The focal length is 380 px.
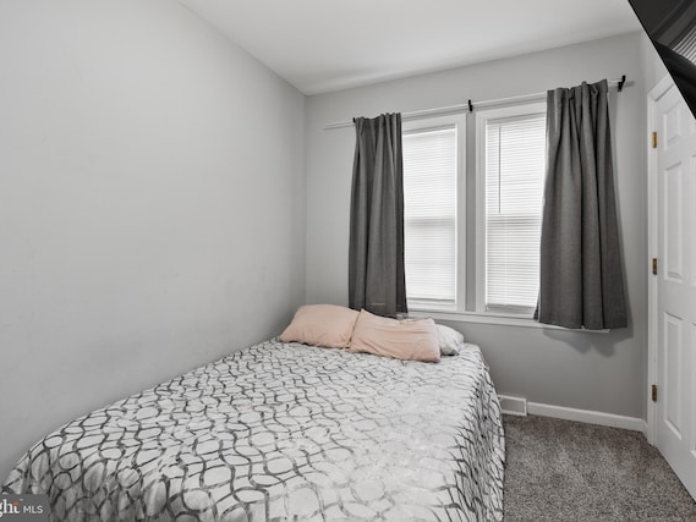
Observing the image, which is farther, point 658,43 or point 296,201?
point 296,201

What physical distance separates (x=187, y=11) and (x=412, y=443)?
2.60 meters

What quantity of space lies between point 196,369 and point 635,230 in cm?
293

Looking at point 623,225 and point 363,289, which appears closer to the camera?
point 623,225

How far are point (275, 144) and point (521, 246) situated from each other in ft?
6.75

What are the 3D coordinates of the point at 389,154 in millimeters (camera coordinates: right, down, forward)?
(338, -860, 3035)

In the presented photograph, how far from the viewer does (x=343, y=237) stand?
131 inches

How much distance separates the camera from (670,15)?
650 mm

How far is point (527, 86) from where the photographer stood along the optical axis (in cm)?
269

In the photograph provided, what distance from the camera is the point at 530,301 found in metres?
2.73

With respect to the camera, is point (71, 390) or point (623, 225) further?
point (623, 225)

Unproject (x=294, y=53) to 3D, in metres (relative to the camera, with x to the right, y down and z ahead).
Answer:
(-0.39, -1.52, 2.75)

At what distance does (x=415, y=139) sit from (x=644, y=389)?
239 centimetres

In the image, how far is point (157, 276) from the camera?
2.06 metres

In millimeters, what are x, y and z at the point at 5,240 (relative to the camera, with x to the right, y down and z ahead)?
(-1301, -79, 1455)

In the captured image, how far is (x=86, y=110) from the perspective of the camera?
1.72 meters

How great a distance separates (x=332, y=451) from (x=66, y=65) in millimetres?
1927

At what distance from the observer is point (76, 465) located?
136 centimetres

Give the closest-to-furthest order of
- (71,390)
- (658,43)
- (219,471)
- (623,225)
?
1. (658,43)
2. (219,471)
3. (71,390)
4. (623,225)

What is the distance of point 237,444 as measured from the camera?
1.39 metres

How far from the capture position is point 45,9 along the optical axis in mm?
1565

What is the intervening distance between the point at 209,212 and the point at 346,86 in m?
1.70

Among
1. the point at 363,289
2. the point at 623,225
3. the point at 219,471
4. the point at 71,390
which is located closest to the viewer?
the point at 219,471
